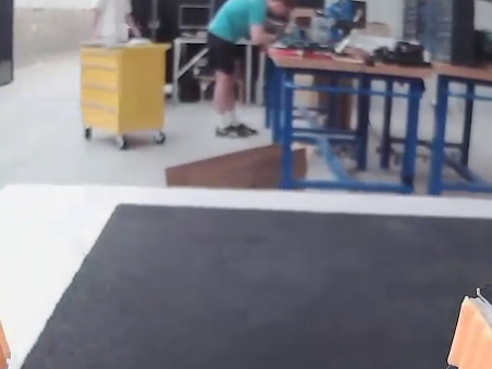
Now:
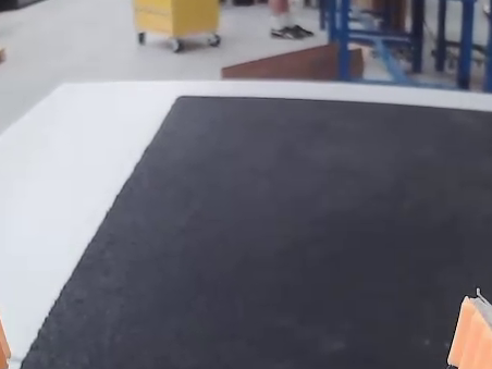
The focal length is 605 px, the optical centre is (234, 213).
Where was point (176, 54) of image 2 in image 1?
[122, 152]
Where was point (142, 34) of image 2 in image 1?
[88, 129]
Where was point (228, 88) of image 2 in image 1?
[168, 196]
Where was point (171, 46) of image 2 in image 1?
[117, 143]
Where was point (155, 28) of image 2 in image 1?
[101, 124]
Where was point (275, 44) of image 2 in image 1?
[220, 142]
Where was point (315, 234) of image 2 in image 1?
[247, 347]
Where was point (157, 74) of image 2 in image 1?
[102, 172]
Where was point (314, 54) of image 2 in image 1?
[257, 155]
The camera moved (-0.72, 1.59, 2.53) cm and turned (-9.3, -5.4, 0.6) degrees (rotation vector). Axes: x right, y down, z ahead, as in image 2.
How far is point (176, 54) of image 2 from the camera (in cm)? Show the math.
Same point in image 1: (122, 152)
Lens distortion: too large to triangulate
Depth by eye ≈ 451.1 cm
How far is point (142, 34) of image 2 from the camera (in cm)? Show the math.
Same point in image 1: (88, 129)
Lens distortion: too large to triangulate
Depth by eye ≈ 498.9 cm
